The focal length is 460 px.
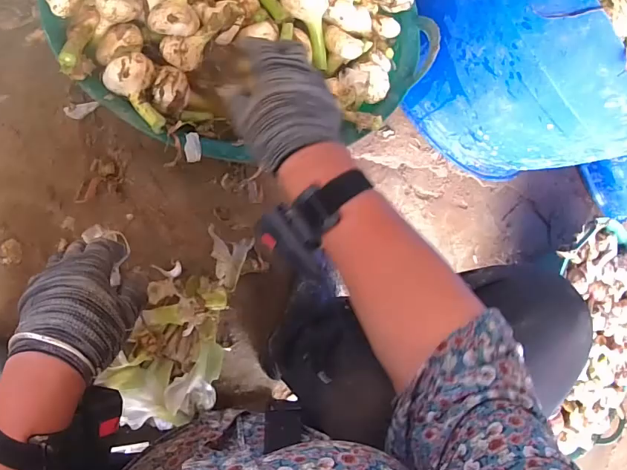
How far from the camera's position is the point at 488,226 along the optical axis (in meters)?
0.958

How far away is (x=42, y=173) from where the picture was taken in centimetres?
57.8

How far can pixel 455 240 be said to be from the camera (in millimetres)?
899

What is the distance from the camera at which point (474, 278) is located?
1.449 feet

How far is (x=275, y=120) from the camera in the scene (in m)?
0.374

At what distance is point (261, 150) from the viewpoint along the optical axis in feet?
1.230

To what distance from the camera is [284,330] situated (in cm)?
62.3

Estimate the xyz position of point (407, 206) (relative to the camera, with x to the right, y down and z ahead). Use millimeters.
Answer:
(180, -54, 848)

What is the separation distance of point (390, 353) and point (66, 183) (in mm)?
513

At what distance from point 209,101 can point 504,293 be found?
1.258ft

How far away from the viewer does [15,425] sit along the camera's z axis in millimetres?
222

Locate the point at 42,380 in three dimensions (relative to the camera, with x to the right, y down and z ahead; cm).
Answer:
(-16.7, 9.4, 23.9)

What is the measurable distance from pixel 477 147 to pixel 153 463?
734mm

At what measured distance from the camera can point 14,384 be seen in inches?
9.28

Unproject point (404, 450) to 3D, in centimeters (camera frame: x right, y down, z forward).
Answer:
(7.9, 15.9, 31.8)
